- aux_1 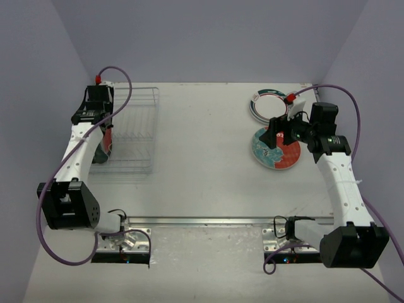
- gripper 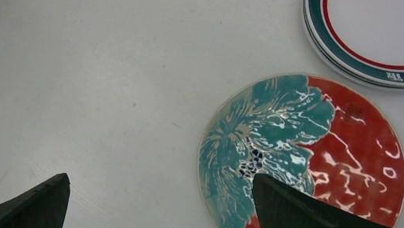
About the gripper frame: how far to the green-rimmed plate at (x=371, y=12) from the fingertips 35.1 centimeters.
